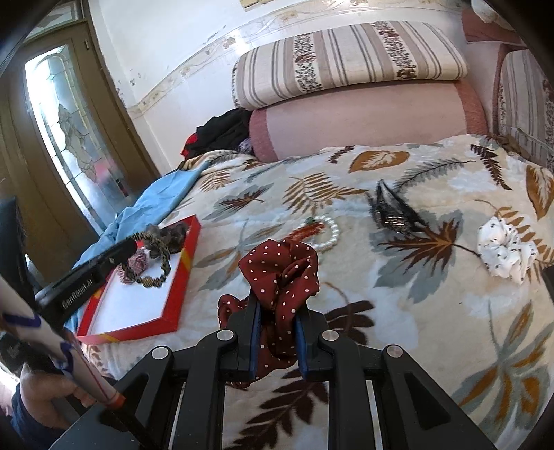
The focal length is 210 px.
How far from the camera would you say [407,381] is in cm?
4.8

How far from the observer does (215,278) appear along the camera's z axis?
0.978ft

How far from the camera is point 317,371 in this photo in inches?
2.38

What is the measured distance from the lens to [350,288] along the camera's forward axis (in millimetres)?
211

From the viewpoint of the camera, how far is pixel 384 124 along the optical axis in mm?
468

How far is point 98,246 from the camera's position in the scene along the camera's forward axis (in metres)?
0.472

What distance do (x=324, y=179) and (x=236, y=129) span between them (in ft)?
1.784

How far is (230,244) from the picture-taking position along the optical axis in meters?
0.351

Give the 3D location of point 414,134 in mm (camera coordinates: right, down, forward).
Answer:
(392, -290, 442)

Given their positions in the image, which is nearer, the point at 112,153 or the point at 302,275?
the point at 302,275

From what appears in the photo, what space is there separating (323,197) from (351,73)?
0.376m

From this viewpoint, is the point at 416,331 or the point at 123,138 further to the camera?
the point at 123,138

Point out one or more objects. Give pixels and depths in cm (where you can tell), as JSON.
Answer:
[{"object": "tray", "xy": [180, 287], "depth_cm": 27.9}, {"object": "hair tie", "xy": [154, 264]}, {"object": "pearl bracelet", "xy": [330, 235]}, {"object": "red bead bracelet", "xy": [306, 230]}, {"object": "dark hair clip", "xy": [391, 215], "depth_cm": 23.5}, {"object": "glazed door", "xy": [69, 138]}]

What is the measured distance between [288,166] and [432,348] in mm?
518

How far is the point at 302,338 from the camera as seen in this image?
7.4 centimetres

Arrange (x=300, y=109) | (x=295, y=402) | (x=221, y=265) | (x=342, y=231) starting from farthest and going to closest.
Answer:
(x=300, y=109) → (x=221, y=265) → (x=342, y=231) → (x=295, y=402)

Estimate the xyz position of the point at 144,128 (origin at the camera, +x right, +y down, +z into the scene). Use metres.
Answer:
(-0.863, -0.737, 1.096)

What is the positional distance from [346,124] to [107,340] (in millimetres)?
745
